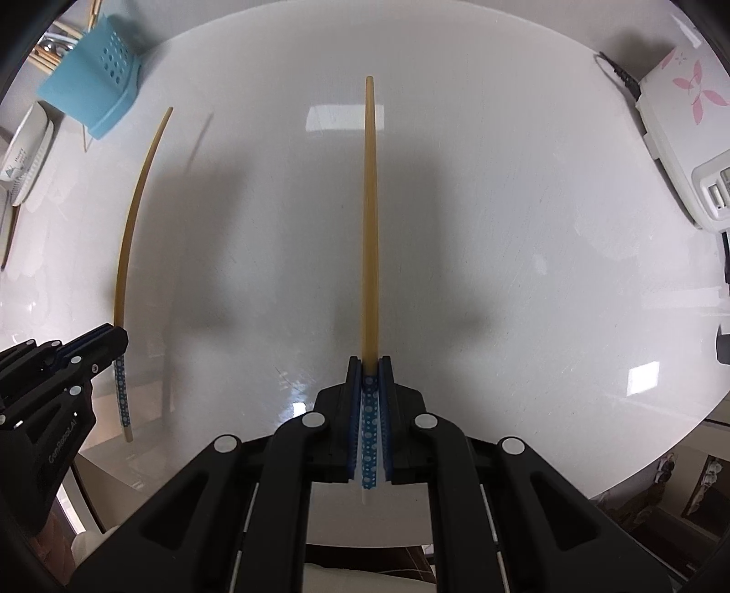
- How far is point column 597, row 412 from where the picture was taken?
- 5.9 inches
- Guess how far point column 337, row 278 is from the lens.
- 6.2 inches
- the depth at point column 351, row 124?
- 6.5 inches
